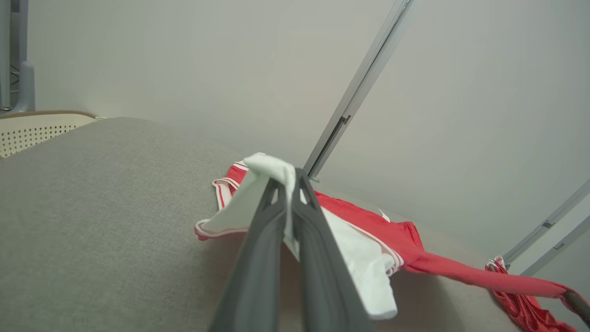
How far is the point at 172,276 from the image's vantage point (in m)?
0.223

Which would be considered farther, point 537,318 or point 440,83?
point 440,83

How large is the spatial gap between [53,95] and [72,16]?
29.2 centimetres

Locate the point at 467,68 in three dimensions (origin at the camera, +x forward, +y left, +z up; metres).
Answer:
(0.691, -0.548, 0.288)

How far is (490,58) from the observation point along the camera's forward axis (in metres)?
0.677

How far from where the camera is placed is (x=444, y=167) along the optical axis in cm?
84.0

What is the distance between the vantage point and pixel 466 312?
354 millimetres

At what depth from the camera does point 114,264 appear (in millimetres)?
210

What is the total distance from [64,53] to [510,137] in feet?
5.046

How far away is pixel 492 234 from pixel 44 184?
140.8cm

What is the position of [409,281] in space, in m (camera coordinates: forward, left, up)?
(0.357, -0.186, -0.198)

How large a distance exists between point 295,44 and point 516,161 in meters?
0.917

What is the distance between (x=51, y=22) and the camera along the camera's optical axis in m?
0.633

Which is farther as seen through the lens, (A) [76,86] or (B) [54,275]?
(A) [76,86]

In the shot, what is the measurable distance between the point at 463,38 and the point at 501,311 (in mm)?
712

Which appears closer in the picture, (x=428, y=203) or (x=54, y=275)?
(x=54, y=275)

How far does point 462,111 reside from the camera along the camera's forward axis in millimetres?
748

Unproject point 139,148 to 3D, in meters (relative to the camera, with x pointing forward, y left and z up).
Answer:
(0.378, 0.262, 0.019)

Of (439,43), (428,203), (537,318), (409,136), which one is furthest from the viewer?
(428,203)

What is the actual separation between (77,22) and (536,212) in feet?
5.973

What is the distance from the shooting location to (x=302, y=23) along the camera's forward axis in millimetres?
643

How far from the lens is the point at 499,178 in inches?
33.46

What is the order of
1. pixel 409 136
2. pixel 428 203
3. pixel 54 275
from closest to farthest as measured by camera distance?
pixel 54 275 → pixel 409 136 → pixel 428 203
